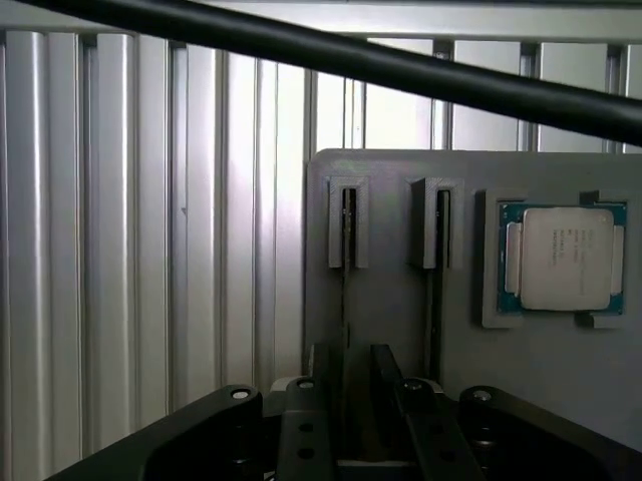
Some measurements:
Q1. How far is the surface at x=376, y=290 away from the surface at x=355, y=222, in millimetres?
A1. 39

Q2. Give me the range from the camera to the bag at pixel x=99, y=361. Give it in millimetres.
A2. not in view

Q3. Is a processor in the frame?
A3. yep

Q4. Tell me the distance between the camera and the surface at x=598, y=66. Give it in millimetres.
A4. 178

